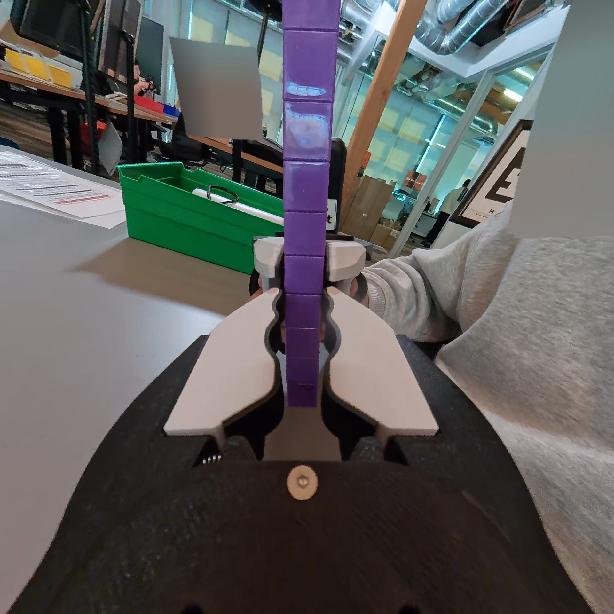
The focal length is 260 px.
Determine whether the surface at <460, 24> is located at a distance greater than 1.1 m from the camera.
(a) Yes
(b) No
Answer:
(a) Yes
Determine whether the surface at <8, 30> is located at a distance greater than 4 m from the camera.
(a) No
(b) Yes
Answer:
(a) No
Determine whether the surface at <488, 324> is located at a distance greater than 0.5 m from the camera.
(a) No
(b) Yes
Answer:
(a) No
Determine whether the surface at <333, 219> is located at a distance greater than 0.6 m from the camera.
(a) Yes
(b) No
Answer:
(b) No
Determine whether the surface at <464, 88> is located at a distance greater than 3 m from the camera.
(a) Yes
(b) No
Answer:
(a) Yes
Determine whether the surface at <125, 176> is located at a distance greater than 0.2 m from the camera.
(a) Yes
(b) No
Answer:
(a) Yes
